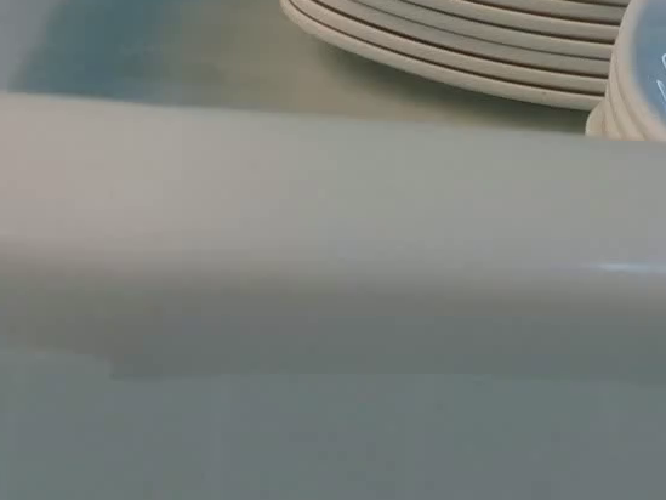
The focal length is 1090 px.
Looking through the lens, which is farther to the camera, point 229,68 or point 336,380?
point 229,68

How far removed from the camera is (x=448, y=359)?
0.458 feet

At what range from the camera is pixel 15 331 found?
0.14m

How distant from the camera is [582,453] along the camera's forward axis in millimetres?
154

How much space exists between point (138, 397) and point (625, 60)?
142 mm

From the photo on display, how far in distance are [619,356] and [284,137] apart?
0.05 m

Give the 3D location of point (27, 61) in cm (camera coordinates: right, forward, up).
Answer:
(-11.4, 43.5, 7.2)

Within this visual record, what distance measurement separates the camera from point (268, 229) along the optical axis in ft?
0.44

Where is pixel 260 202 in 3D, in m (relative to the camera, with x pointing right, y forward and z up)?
(-0.009, 0.136, 0.006)

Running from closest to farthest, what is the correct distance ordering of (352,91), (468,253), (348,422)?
(468,253) < (348,422) < (352,91)

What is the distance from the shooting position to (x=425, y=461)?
160 mm

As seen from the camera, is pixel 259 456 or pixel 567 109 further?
pixel 567 109

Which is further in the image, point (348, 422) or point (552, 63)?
point (552, 63)

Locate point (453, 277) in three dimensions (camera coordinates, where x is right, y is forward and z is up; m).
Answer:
(0.014, 0.131, -0.003)

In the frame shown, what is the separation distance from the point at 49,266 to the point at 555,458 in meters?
0.07

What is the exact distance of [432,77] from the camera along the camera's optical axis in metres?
0.39

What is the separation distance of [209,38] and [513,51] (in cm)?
14.1

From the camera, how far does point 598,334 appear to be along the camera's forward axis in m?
0.13

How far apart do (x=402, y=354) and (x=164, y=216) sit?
0.03 m

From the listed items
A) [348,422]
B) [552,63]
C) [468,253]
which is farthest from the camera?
[552,63]

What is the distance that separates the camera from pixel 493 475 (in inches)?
6.32

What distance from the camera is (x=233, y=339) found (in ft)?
0.46

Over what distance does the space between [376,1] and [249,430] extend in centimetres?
25.0
